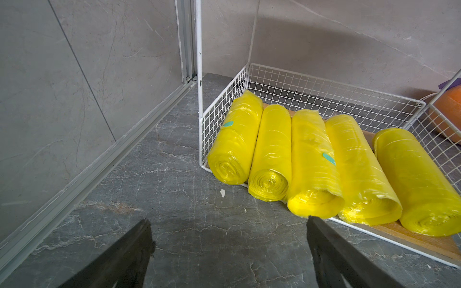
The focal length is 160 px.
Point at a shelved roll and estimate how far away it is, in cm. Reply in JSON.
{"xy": [233, 149], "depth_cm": 17.6}
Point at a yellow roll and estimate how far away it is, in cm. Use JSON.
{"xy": [372, 206], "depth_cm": 16.8}
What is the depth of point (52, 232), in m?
0.155
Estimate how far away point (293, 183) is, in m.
0.172
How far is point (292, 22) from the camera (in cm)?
38.6
